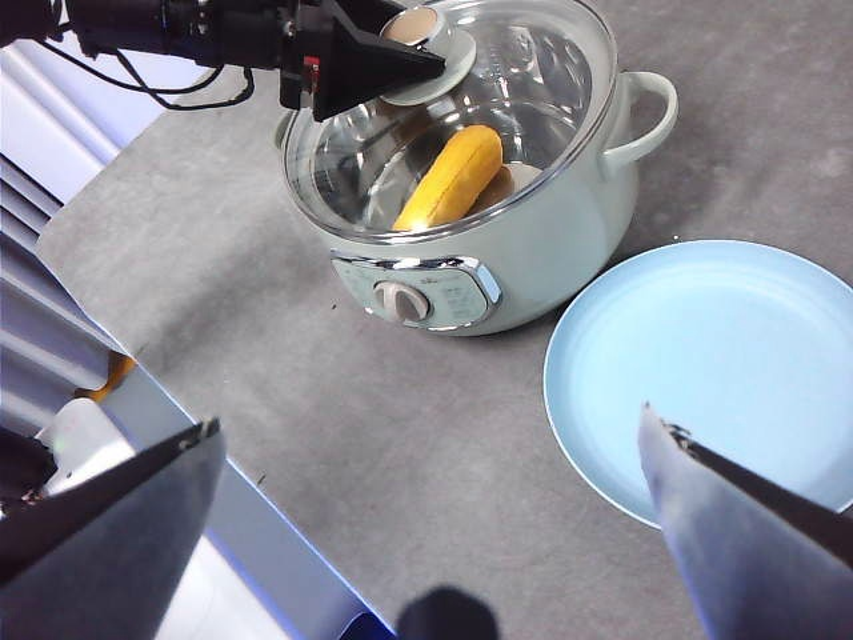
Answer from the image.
Where is the lid near [540, 80] left-right relative to the gripper fingers, and how far? Measure in cm. Return JSON. Count right as positive.
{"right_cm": 8.1}
Horizontal alignment with the plate near [727, 334] requires moving which way, left or right? Return JSON.
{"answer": "right"}
Depth reading at the plate near [727, 334]? Measure in cm. Return JSON.
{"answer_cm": 39.9}
Which way in the onboard image, up or down, gets the tool pointing at the lid near [540, 80]? Return JSON.
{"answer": "up"}
The gripper needs to line up with the corn near [469, 160]; what side-to-side move does that take? Measure in cm. Return JSON. Count right as positive.
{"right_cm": 2.6}
Wrist camera view: which way, up or down, to aim the gripper at the corn near [469, 160]? Return JSON.
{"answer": "up"}
Advance the TCP 20 centimetres along its approach direction: would it remain short of the lid near [540, 80]? Return JSON.
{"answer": true}
